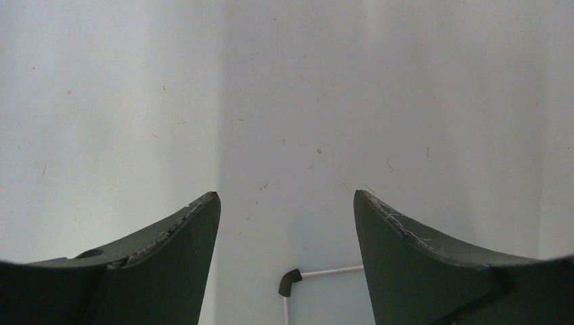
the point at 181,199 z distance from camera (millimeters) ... 248
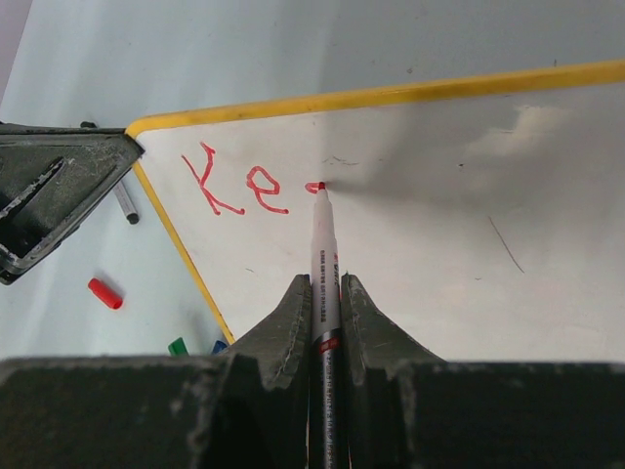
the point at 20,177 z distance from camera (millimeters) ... 205
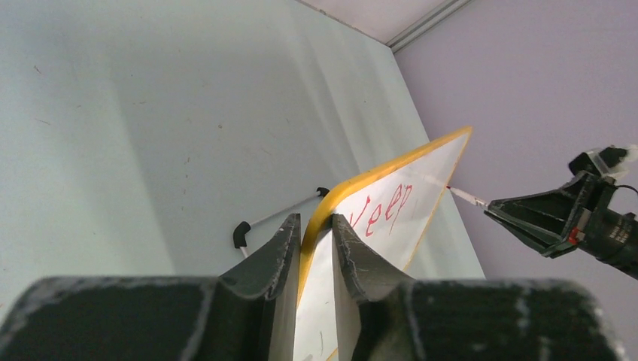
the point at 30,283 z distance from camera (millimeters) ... 191
